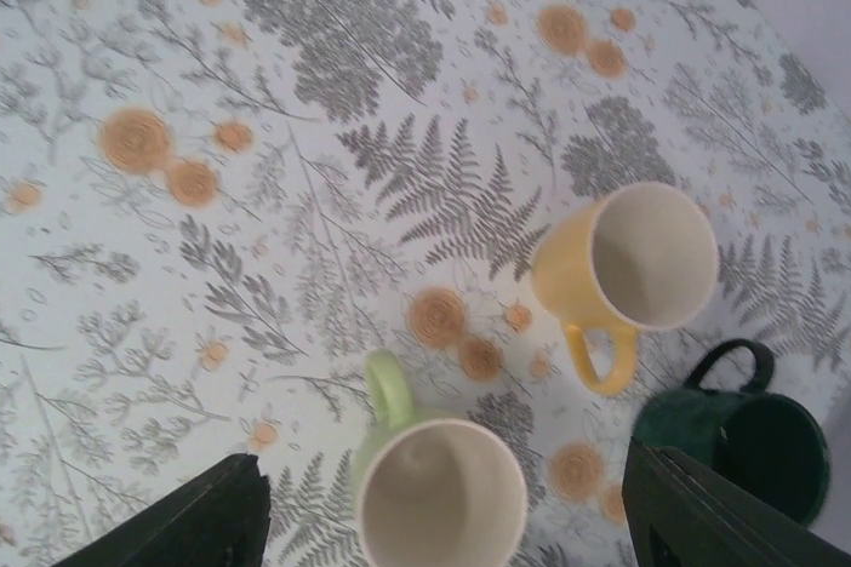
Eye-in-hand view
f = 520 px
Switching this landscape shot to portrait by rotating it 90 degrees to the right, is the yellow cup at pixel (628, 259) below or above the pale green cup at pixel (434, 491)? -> below
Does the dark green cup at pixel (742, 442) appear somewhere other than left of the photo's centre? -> yes
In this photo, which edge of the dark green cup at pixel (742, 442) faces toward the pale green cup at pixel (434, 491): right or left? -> left
